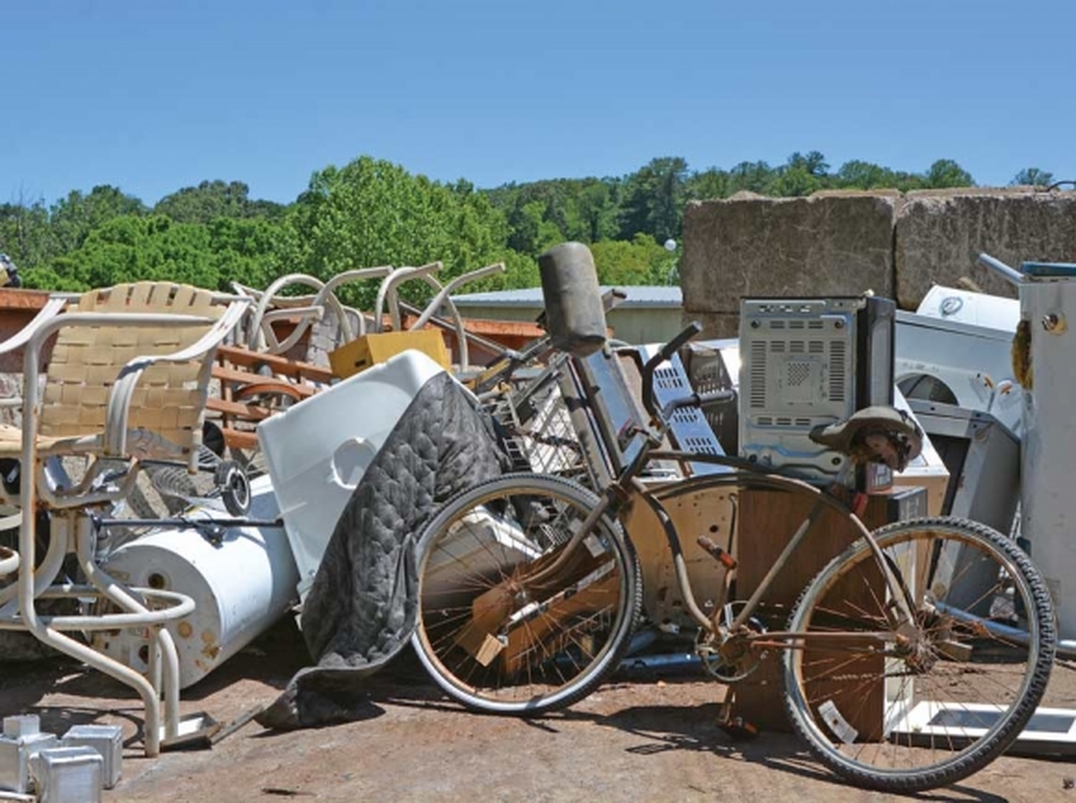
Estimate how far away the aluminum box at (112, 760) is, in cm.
401.6
